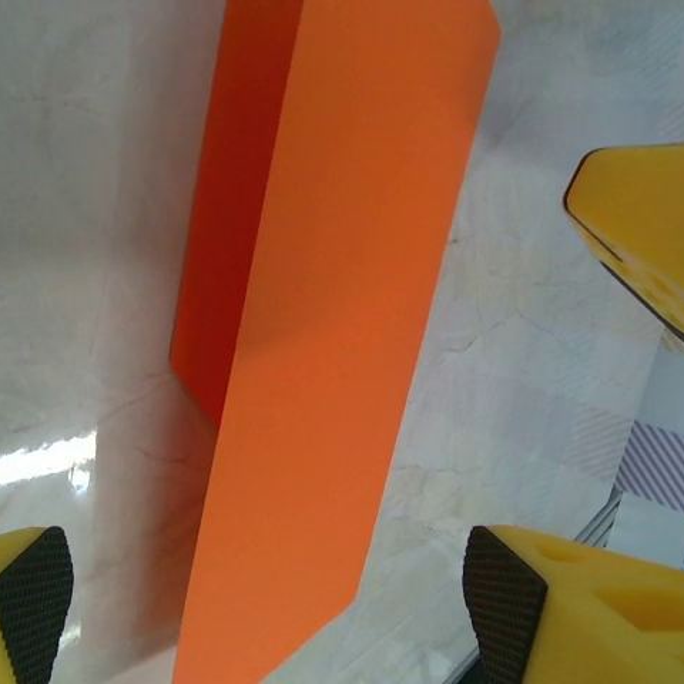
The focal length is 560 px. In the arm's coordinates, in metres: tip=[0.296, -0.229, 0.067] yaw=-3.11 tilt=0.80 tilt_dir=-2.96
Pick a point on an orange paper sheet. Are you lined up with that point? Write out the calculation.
Orange paper sheet: pixel (334, 241)
Where the gripper would land if lowered vertically: (115, 455)
Error right in the picture ~ 0.046 m
Error up in the picture ~ 0.044 m
Picture right, in the arm's axes = (cos(yaw), sin(yaw)) = (cos(-3.11), sin(-3.11)) = (-1.000, -0.032)
Picture up, in the arm's axes = (-sin(yaw), cos(yaw)) = (0.032, -1.000)
Move = error right * picture right + error up * picture up = 0.046 * (-1.000, -0.032) + 0.044 * (0.032, -1.000) = (-0.045, -0.045) m
New position = tip + move = (0.296, -0.229) + (-0.045, -0.045) = (0.251, -0.274) m
Distance to move = sqrt((-0.045)**2 + (-0.045)**2) = 0.064 m
Lined up (within 0.02 m)? 0.064 >= 0.02, so no
